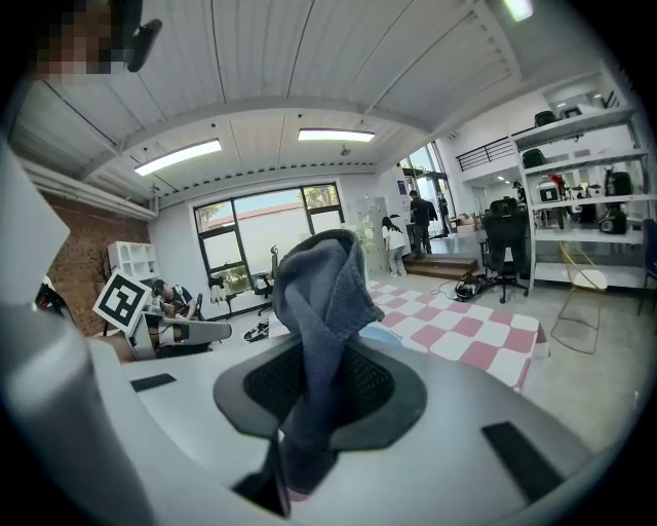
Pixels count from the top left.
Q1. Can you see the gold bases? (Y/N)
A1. N

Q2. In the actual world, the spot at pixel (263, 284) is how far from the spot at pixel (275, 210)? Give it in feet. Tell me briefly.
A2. Straight line: 5.8 ft.

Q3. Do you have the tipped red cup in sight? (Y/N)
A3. N

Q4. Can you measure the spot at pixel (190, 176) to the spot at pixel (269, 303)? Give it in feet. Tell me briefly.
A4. Approximately 9.9 ft.

